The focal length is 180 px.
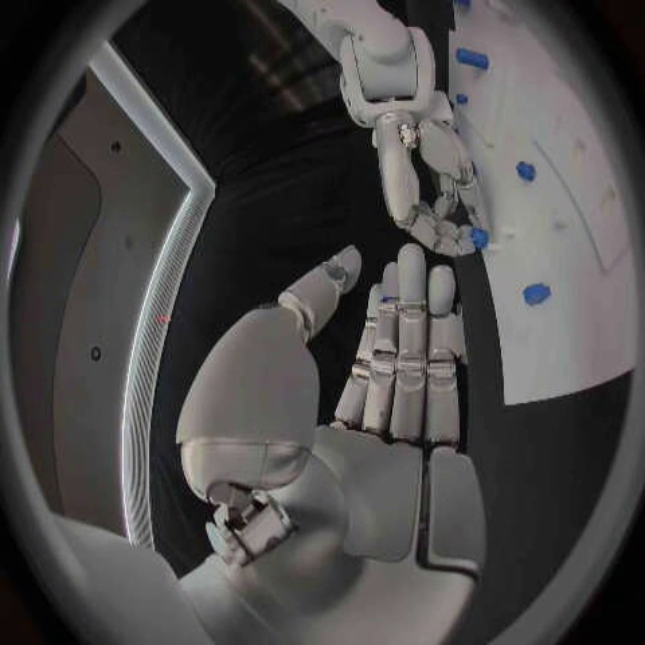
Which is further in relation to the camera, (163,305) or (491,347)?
(163,305)

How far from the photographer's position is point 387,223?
2.400ft

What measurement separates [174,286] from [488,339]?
175.2cm

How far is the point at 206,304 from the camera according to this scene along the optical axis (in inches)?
38.88

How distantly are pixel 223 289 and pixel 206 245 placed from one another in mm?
536

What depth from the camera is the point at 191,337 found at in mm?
951

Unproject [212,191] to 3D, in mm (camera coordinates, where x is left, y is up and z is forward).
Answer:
(1118, 1035, 1433)

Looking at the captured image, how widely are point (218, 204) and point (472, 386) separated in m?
1.909

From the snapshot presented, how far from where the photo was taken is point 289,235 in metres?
0.911

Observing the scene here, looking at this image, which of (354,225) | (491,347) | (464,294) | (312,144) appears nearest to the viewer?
(491,347)

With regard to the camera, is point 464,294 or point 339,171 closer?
point 464,294

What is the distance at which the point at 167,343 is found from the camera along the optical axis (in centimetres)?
104.1

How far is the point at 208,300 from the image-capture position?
3.245 ft

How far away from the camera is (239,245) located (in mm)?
1039

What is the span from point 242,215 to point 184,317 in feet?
2.294

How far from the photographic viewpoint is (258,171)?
4.222 feet

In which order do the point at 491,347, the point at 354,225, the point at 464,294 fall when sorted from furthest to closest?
the point at 354,225
the point at 464,294
the point at 491,347

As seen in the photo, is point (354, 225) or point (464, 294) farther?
point (354, 225)

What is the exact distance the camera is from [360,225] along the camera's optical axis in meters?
0.783

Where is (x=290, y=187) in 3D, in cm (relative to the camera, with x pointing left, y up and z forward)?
(22.7, 69.3, 104.5)

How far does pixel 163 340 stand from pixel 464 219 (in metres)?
1.664

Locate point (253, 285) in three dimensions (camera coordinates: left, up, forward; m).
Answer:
(0.374, 0.151, 0.891)

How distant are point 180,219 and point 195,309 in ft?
2.418
